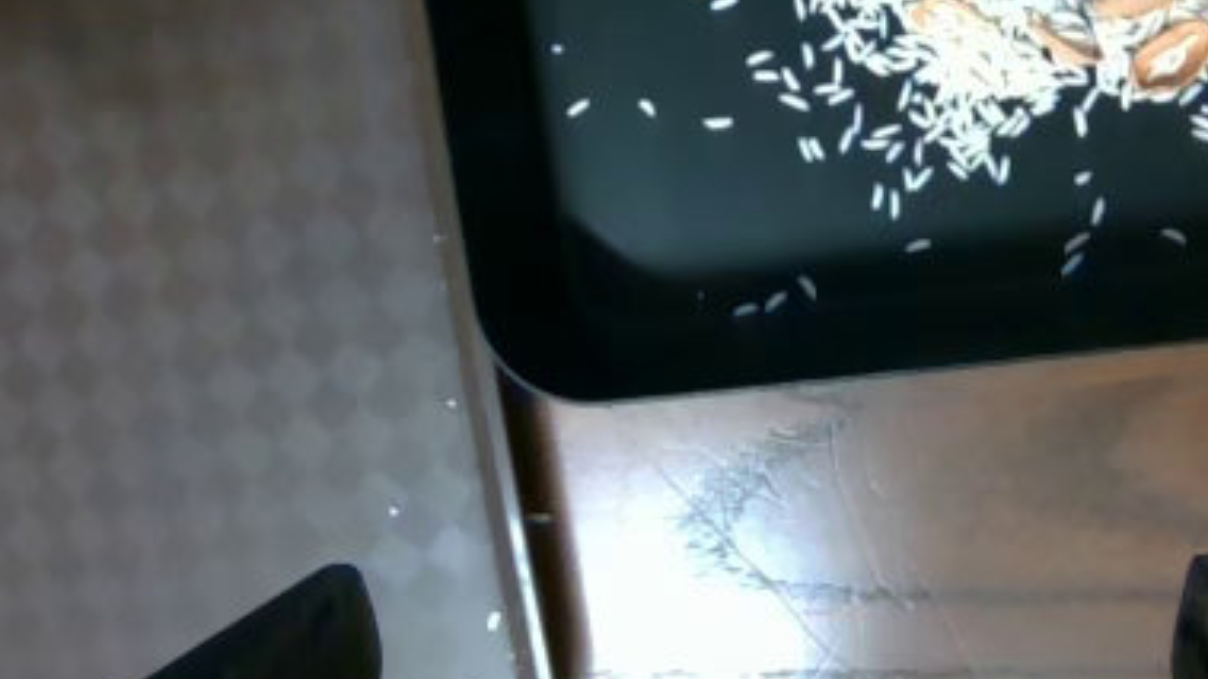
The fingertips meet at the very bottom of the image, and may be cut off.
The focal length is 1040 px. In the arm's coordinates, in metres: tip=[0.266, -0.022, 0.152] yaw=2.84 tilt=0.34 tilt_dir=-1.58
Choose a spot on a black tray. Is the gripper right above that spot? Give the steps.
Black tray: pixel (642, 224)
Spot straight below the gripper: (823, 362)
Gap right in the image ≈ -0.046 m
Gap up in the image ≈ 0.030 m
Image right, in the arm's axes = (cos(yaw), sin(yaw)) = (cos(2.84), sin(2.84)) = (-0.955, 0.297)
Image up, in the arm's axes = (-sin(yaw), cos(yaw)) = (-0.297, -0.955)
Move = gap right × image right + gap up × image up = -0.046 × (-0.955, 0.297) + 0.030 × (-0.297, -0.955) = (0.035, -0.042) m
Target = tip + move = (0.266, -0.022) + (0.035, -0.042) = (0.301, -0.064) m
Distance to move = √(0.035² + (-0.042)²) = 0.055 m
Lined up (within 0.02 m)? 0.055 ≥ 0.02, so no
